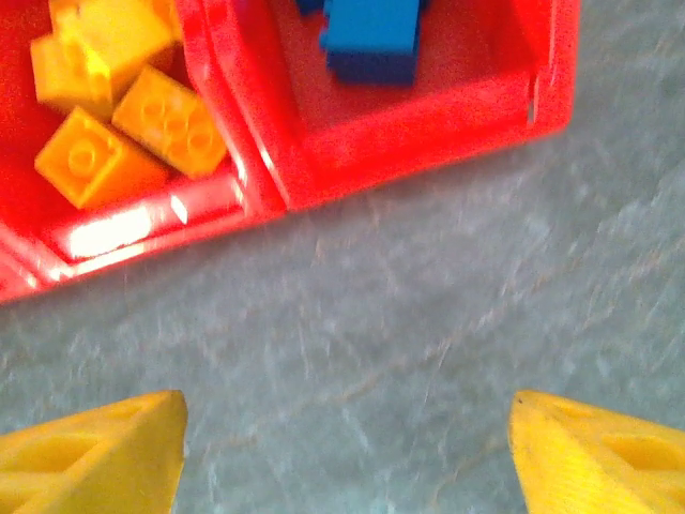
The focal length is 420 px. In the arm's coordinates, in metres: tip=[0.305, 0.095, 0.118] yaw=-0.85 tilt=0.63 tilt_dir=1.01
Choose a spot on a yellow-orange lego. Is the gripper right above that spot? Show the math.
Yellow-orange lego: pixel (96, 168)
Going straight down, the gripper lands at: (394, 362)
Gap right in the picture ≈ -0.124 m
Gap up in the picture ≈ 0.085 m
Picture right, in the arm's axes = (cos(yaw), sin(yaw)) = (cos(-0.85), sin(-0.85)) = (0.660, -0.751)
Picture up, in the arm's axes = (-sin(yaw), cos(yaw)) = (0.751, 0.660)
Move = gap right · picture right + gap up · picture up = -0.124 · (0.660, -0.751) + 0.085 · (0.751, 0.660) = (-0.018, 0.149) m
Target = tip + move = (0.305, 0.095) + (-0.018, 0.149) = (0.287, 0.244) m
Length of the move = √((-0.018)² + 0.149²) = 0.150 m
Lined up (within 0.02 m)? 0.150 ≥ 0.02, so no
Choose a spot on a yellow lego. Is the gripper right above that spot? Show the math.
Yellow lego: pixel (161, 112)
Going straight down, the gripper lands at: (394, 362)
Gap right in the picture ≈ -0.107 m
Gap up in the picture ≈ 0.118 m
Picture right, in the arm's axes = (cos(yaw), sin(yaw)) = (cos(-0.85), sin(-0.85)) = (0.660, -0.751)
Picture up, in the arm's axes = (-sin(yaw), cos(yaw)) = (0.751, 0.660)
Move = gap right · picture right + gap up · picture up = -0.107 · (0.660, -0.751) + 0.118 · (0.751, 0.660) = (0.018, 0.158) m
Target = tip + move = (0.305, 0.095) + (0.018, 0.158) = (0.323, 0.253) m
Length of the move = √(0.018² + 0.158²) = 0.159 m
Lined up (within 0.02 m)? 0.159 ≥ 0.02, so no
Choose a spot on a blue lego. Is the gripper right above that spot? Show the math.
Blue lego: pixel (369, 42)
Going straight down, the gripper lands at: (394, 362)
Gap right in the picture ≈ -0.003 m
Gap up in the picture ≈ 0.136 m
Picture right, in the arm's axes = (cos(yaw), sin(yaw)) = (cos(-0.85), sin(-0.85)) = (0.660, -0.751)
Picture up, in the arm's axes = (-sin(yaw), cos(yaw)) = (0.751, 0.660)
Move = gap right · picture right + gap up · picture up = -0.003 · (0.660, -0.751) + 0.136 · (0.751, 0.660) = (0.100, 0.092) m
Target = tip + move = (0.305, 0.095) + (0.100, 0.092) = (0.405, 0.187) m
Length of the move = √(0.100² + 0.092²) = 0.136 m
Lined up (within 0.02 m)? 0.136 ≥ 0.02, so no
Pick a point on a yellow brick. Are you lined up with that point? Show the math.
Yellow brick: pixel (110, 38)
Going straight down, the gripper lands at: (394, 362)
Gap right in the picture ≈ -0.121 m
Gap up in the picture ≈ 0.147 m
Picture right, in the arm's axes = (cos(yaw), sin(yaw)) = (cos(-0.85), sin(-0.85)) = (0.660, -0.751)
Picture up, in the arm's axes = (-sin(yaw), cos(yaw)) = (0.751, 0.660)
Move = gap right · picture right + gap up · picture up = -0.121 · (0.660, -0.751) + 0.147 · (0.751, 0.660) = (0.031, 0.188) m
Target = tip + move = (0.305, 0.095) + (0.031, 0.188) = (0.336, 0.283) m
Length of the move = √(0.031² + 0.188²) = 0.191 m
Lined up (within 0.02 m)? 0.191 ≥ 0.02, so no
